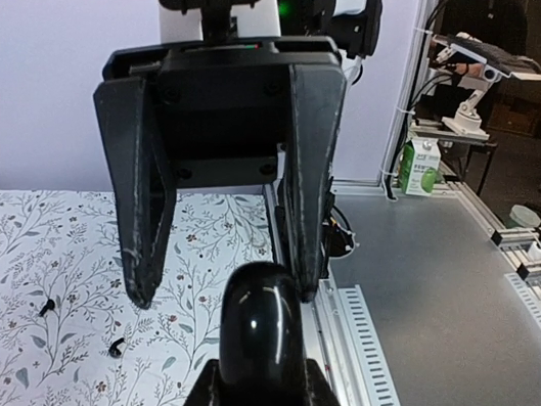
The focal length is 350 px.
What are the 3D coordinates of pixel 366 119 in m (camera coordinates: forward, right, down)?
(0.738, 0.213, -0.185)

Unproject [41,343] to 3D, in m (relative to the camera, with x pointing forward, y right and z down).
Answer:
(0.387, -0.317, 0.197)

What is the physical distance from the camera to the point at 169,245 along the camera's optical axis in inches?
23.14

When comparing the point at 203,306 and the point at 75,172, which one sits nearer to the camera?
the point at 203,306

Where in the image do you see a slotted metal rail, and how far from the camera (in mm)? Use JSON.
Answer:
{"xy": [370, 365], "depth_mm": 426}

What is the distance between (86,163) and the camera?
0.720m

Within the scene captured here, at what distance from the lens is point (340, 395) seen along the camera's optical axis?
38.9 centimetres

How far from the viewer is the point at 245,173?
16.5 centimetres

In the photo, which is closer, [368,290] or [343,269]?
[368,290]

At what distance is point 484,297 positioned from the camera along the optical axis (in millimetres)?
540

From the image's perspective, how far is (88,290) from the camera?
0.481m

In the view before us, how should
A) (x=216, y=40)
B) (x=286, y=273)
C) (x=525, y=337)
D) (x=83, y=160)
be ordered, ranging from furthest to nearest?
(x=83, y=160) > (x=525, y=337) > (x=216, y=40) > (x=286, y=273)

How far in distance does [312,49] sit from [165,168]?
82 millimetres

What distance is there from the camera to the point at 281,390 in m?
0.071

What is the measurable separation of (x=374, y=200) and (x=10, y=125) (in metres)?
0.870

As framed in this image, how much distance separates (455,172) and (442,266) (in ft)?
1.548

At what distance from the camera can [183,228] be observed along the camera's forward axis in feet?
2.077

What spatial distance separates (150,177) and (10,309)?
0.486m
